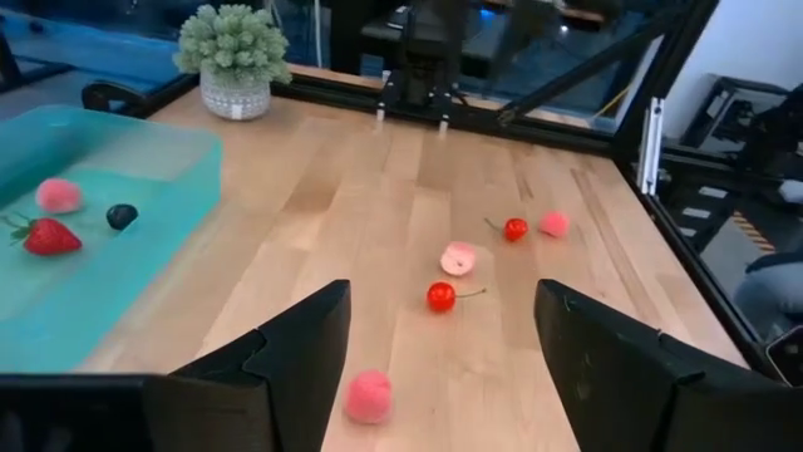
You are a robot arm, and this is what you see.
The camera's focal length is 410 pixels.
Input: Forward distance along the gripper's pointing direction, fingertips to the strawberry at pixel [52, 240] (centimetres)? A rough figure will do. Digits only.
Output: 21
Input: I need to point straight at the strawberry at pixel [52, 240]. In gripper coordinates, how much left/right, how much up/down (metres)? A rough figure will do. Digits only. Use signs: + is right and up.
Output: (-0.30, -0.07)
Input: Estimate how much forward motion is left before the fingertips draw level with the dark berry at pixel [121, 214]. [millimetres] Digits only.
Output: 255
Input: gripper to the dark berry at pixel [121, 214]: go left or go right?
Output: left
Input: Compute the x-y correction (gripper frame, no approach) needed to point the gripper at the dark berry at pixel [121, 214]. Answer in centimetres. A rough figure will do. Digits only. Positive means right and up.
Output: (-27, -6)
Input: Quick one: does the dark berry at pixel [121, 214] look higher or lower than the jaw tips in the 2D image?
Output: higher
